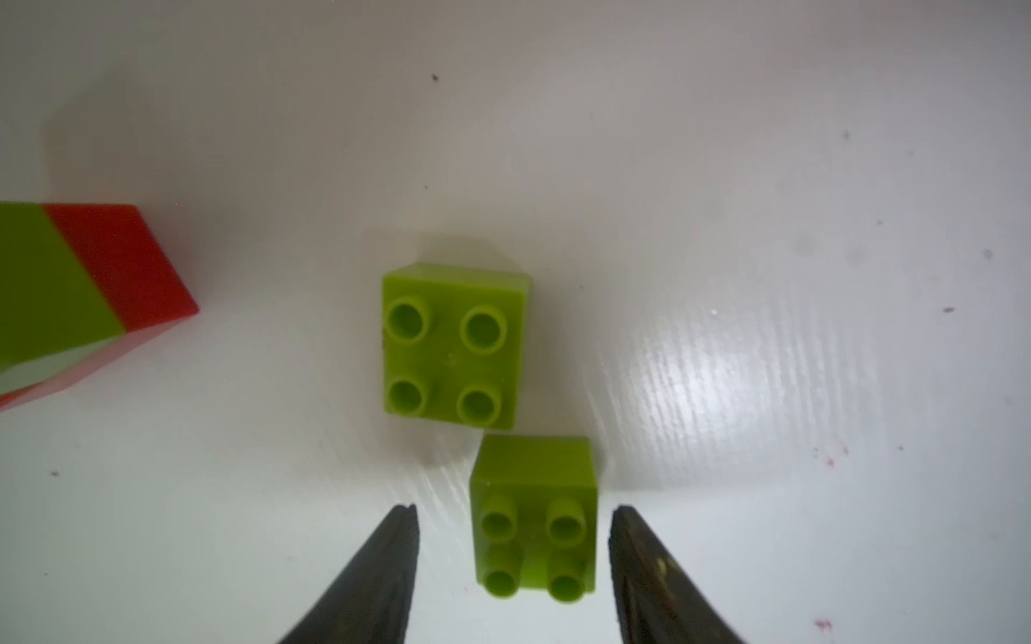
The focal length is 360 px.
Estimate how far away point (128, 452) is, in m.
0.120
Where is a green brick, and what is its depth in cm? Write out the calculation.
Location: (452, 312)
Endpoints: (384, 338), (520, 352)
Apparent size = √((520 − 384)² + (352 − 338)²) = 137 px
Physical size ≈ 3.0 cm
Distance = focal length × physical size ÷ apparent size = 360 × 3.0 ÷ 137 = 7.9 cm
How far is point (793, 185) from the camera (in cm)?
7.8
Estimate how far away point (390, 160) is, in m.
0.086
